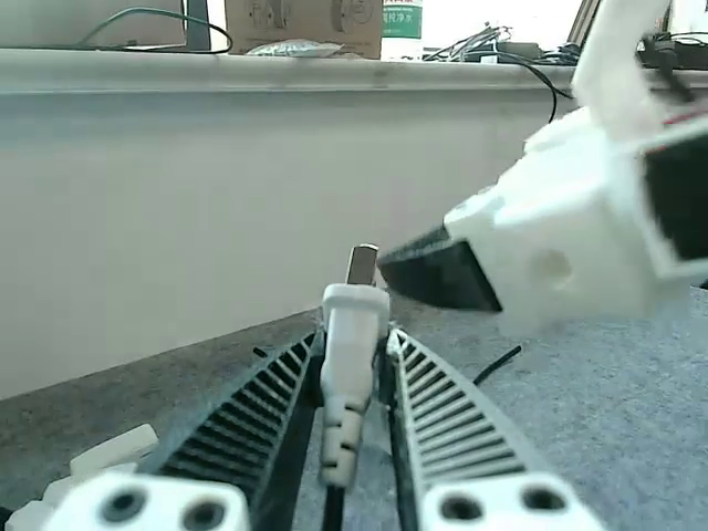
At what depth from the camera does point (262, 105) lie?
1.577 feet

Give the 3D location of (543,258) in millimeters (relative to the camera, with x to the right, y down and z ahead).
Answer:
(51, -2, 135)

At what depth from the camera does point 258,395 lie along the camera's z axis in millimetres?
105

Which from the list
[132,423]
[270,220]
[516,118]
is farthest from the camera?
[516,118]

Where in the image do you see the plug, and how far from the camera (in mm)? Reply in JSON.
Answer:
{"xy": [353, 356], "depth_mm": 125}

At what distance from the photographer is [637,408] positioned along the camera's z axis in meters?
0.389

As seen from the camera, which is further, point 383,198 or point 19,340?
point 383,198

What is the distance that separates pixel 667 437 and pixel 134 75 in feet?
1.584

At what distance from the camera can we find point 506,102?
0.675m

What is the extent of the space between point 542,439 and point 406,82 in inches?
14.90

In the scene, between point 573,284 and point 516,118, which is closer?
point 573,284

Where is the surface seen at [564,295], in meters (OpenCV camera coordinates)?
(0.057, 0.009, 0.136)

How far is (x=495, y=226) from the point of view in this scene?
0.143 m

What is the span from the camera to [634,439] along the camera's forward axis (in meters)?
0.353

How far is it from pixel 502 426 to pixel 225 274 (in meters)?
0.434

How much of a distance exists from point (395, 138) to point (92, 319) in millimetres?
368

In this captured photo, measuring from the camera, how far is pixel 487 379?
1.439 ft

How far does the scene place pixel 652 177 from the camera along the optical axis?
4.22 inches
